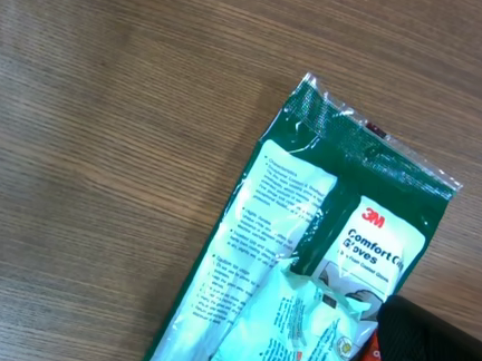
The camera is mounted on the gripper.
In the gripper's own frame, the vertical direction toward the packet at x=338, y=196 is down.
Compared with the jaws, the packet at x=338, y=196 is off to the right.
